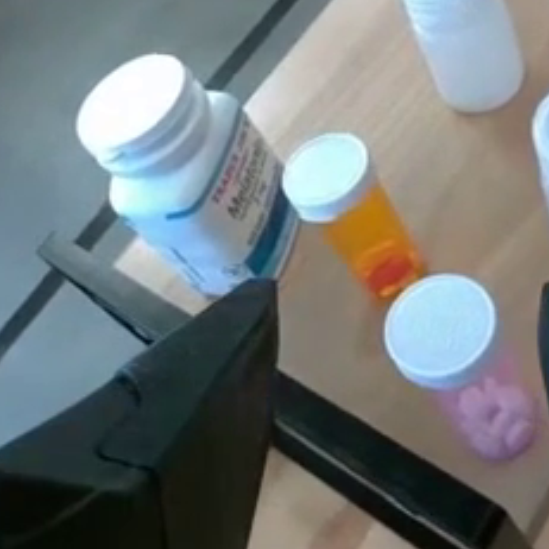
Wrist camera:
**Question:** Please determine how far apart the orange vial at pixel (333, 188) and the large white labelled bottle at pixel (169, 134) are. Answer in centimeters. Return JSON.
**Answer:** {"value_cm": 5.5}

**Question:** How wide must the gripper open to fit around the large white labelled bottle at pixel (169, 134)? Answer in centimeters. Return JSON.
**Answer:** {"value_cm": 5.2}

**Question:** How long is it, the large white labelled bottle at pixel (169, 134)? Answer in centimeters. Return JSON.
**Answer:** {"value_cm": 8.9}

